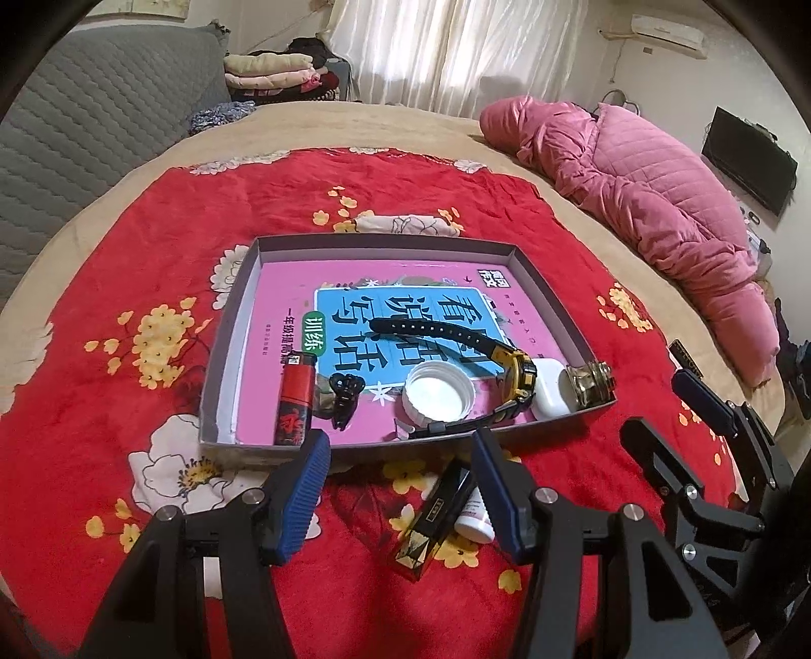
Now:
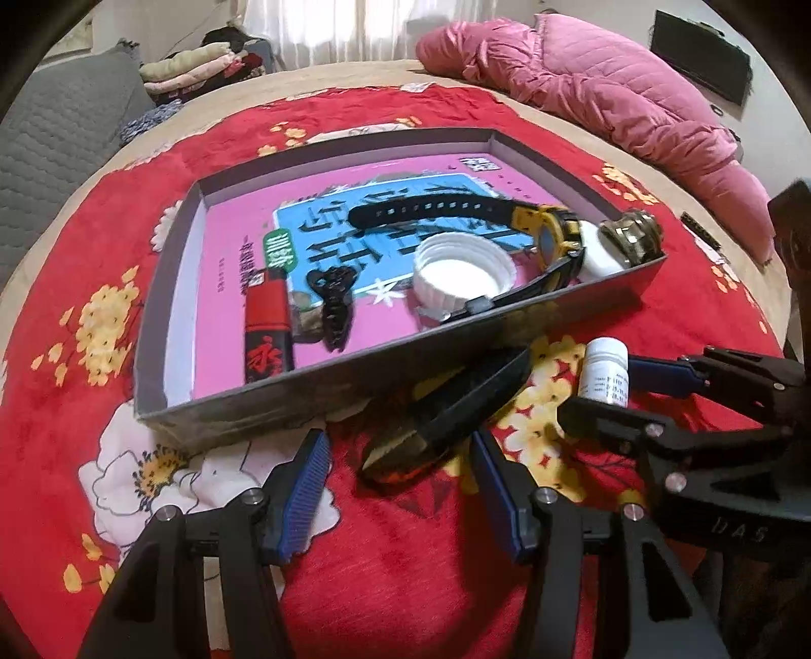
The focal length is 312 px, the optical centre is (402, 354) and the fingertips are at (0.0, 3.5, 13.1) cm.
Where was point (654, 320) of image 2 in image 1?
[591, 450]
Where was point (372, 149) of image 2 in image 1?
[407, 248]
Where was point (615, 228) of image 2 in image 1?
[572, 375]
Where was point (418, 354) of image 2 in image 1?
[388, 450]
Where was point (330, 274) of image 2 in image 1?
[346, 380]
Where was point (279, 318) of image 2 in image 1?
[305, 397]
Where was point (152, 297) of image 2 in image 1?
[215, 349]
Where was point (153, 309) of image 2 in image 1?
[215, 359]
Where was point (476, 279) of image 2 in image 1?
[446, 402]
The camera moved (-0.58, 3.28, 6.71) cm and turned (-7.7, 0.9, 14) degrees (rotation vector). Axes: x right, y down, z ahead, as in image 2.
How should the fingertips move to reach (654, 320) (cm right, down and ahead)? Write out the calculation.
In image 1: (591, 450)
Lens distortion: too large to triangulate
Depth by eye ~ 16.2 cm
Right of the camera ~ 17.4 cm
Down from the camera ~ -2.4 cm
Offset = (right, down, depth) - fingertips = (17.4, -2.4, 16.2) - (0.0, 3.5, 13.1) = (17.4, -5.9, 3.1) cm
Between the fingers? no
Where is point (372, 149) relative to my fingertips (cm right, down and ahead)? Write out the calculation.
In image 1: (407, 248)
Lens distortion: too large to triangulate
Depth by eye ~ 24.0 cm
Right of the camera ~ -2.7 cm
Down from the camera ~ -18.9 cm
Offset = (right, down, depth) - fingertips = (-2.7, -18.9, 24.0) - (0.0, 3.5, 13.1) = (-2.7, -22.4, 10.9) cm
Between the fingers? no
